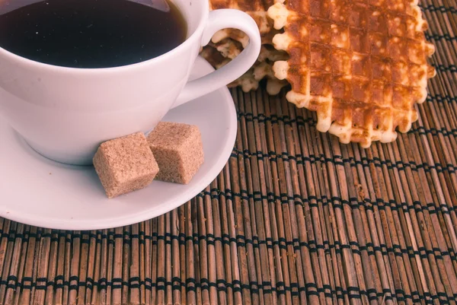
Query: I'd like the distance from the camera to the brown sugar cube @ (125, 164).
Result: approximately 24.9 centimeters
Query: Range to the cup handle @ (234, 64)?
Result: approximately 27.2 centimeters
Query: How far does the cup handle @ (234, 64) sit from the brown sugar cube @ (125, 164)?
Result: approximately 5.4 centimeters
